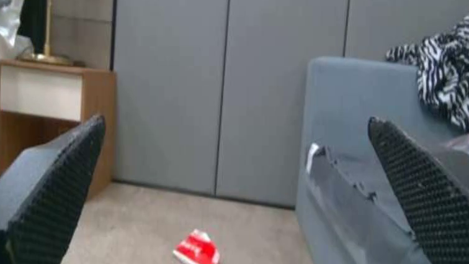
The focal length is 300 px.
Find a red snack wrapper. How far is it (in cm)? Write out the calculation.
Position in the image: (197, 252)
Edges: (182, 241), (218, 261)
Size in pixels = sqrt((218 - 182)**2 + (261 - 241)**2) = 41 px
Physical size ~ 13.3 cm
Distance = focal length * physical size / size in pixels = 300 * 13.3 / 41 = 97.3 cm
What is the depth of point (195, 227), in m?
1.236
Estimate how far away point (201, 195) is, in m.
1.562
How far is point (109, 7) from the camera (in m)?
1.512
